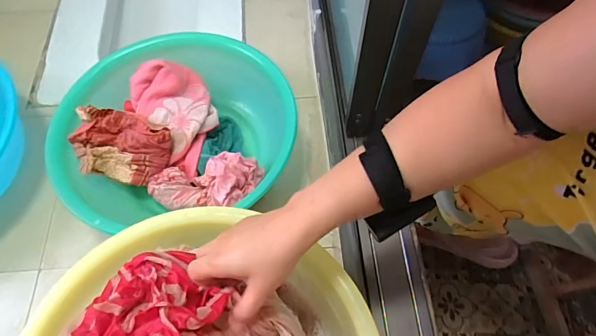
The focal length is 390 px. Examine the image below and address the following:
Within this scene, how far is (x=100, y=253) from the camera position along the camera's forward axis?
1.492 ft

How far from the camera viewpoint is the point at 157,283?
1.274 feet

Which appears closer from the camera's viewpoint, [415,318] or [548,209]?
[548,209]

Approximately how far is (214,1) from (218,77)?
36.7cm

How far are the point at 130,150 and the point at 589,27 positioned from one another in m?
0.58

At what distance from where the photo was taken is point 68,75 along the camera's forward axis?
95.4cm

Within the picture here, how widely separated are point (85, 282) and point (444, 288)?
64.5cm

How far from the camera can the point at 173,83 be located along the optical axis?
690 mm

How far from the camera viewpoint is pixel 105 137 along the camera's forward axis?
24.54 inches

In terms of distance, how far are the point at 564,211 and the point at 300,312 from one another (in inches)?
13.14

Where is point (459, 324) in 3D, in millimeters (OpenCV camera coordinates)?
(312, 302, 757)

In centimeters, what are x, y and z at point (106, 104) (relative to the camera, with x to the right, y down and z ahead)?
(-33.7, -11.2, 68.8)

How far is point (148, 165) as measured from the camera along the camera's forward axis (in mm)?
629

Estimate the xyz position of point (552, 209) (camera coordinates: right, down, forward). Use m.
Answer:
(0.269, 0.044, 0.413)

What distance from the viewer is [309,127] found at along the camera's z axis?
28.90 inches

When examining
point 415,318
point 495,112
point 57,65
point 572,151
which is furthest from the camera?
point 57,65

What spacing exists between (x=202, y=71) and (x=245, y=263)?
465 mm

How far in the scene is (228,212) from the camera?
483mm

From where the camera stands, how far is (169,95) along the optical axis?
691mm

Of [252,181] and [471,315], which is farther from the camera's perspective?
[471,315]

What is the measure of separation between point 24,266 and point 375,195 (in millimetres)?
607

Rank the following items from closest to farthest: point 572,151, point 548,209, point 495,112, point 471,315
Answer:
point 495,112
point 572,151
point 548,209
point 471,315

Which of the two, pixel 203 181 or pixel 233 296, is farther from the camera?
pixel 203 181
